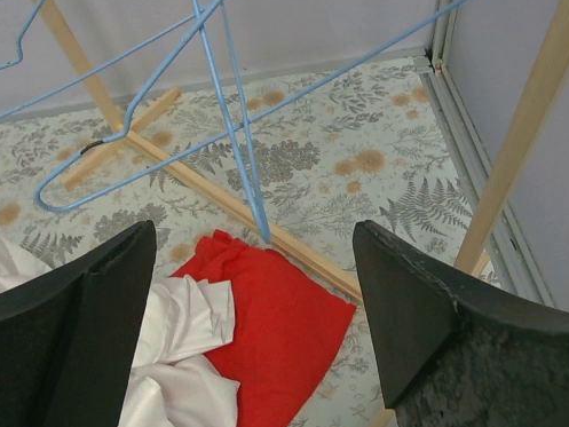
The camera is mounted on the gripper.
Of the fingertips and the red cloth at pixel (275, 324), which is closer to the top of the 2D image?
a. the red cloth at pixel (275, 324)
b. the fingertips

b

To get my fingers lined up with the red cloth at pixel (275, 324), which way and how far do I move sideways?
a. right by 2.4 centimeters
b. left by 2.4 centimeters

a

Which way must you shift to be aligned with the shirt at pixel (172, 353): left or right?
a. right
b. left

b

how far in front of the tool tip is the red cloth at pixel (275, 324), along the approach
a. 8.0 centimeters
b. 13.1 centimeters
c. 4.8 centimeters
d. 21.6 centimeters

b

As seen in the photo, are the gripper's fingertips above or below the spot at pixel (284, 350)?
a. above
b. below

a

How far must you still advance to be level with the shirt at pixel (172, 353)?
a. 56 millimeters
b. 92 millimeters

b

